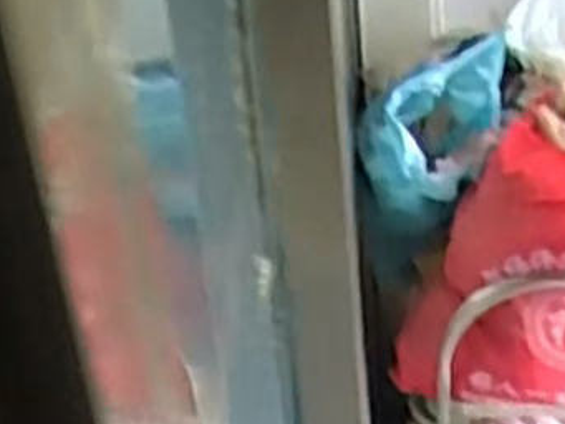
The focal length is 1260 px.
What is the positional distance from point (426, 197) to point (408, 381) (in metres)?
0.213

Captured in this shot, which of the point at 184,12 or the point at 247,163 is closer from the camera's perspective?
the point at 184,12

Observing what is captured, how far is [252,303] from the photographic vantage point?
0.789 m

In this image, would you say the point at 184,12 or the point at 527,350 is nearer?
the point at 184,12

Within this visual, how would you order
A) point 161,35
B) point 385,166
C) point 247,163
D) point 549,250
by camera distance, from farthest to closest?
point 385,166
point 549,250
point 247,163
point 161,35

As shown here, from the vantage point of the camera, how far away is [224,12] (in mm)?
663

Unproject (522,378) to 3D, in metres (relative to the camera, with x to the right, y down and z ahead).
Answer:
(0.247, 0.171, 1.297)

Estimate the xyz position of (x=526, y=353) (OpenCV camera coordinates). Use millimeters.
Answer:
(246, 143, 1277)

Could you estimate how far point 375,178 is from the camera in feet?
4.586

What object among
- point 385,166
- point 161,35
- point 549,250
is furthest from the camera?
point 385,166

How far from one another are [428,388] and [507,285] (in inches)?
7.25

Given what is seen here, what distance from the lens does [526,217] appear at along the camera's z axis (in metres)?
1.258

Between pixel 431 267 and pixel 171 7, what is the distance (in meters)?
0.914

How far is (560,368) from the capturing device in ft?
4.191

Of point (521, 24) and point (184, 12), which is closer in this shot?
point (184, 12)

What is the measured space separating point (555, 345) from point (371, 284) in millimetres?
351

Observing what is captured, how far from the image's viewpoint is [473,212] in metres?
1.338

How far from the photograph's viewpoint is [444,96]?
1.424m

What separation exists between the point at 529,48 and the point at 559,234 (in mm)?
346

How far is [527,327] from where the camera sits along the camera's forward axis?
4.229 feet

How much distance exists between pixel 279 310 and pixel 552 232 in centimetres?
51.8

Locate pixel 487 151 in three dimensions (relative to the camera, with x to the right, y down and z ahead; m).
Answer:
(0.220, -0.065, 1.359)

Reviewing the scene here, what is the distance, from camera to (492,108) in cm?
137.5
